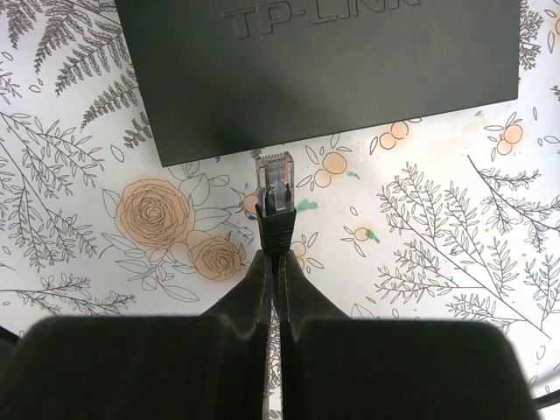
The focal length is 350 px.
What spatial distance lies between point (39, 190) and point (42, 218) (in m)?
0.015

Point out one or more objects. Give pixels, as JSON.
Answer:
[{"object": "clear plug", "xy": [274, 180]}]

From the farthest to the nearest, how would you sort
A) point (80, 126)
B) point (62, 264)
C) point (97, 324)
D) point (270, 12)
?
1. point (62, 264)
2. point (80, 126)
3. point (270, 12)
4. point (97, 324)

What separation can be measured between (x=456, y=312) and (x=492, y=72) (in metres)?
0.138

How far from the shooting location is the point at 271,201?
0.119m

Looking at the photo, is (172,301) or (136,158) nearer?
(136,158)

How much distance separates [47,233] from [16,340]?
7.5cm

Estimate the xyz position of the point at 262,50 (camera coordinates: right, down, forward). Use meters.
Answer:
(-0.007, -0.065, 0.137)

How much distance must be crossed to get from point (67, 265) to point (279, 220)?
5.40 inches

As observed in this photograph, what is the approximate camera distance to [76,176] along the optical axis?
174 mm

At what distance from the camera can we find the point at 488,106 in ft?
0.566

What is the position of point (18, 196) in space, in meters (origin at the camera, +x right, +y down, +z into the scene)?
(-0.135, -0.009, 0.176)

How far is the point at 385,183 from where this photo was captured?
182 millimetres

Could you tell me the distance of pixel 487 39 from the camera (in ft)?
0.458

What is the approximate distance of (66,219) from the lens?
0.181m

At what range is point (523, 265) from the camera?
0.201 m

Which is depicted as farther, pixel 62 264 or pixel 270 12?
pixel 62 264

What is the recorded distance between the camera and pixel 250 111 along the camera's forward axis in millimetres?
144
